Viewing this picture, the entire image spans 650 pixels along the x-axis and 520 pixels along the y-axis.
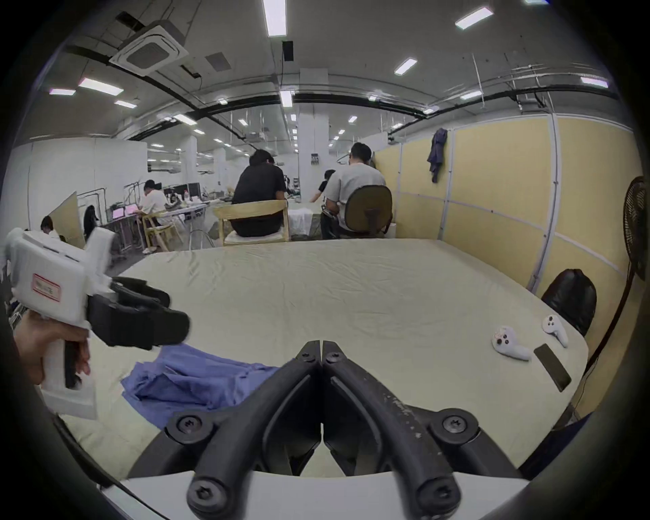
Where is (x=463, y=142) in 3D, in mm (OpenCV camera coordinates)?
(1117, -958, 1085)

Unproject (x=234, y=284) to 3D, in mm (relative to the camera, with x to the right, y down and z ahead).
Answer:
(-326, 85, 637)

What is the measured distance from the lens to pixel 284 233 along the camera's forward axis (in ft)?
4.581

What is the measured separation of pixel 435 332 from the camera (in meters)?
0.406

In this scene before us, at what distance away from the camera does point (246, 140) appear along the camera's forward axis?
252.86 inches

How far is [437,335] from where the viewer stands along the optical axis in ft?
1.300

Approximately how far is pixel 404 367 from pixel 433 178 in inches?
70.97

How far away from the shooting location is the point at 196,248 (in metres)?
1.797

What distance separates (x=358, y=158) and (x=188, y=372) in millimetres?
1780

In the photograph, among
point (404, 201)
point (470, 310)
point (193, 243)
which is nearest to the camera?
point (470, 310)

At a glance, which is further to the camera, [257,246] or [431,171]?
[431,171]

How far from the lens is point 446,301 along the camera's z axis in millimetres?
520

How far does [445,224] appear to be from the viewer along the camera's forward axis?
148.0cm

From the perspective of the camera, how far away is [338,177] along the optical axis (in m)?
1.446

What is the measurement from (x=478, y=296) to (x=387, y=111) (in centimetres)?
831.3

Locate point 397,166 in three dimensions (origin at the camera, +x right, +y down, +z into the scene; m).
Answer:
(0.963, -1.265, 2.264)

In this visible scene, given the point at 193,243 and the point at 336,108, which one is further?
the point at 336,108

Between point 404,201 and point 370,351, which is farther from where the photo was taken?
point 404,201

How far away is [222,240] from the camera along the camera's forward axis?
1.312 metres

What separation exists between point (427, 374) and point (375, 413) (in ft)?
1.160

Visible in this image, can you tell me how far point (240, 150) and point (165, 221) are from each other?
5740 millimetres

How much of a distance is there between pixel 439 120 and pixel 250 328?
8.616 metres

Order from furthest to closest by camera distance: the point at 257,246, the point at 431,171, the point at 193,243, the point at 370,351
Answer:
the point at 193,243
the point at 431,171
the point at 257,246
the point at 370,351
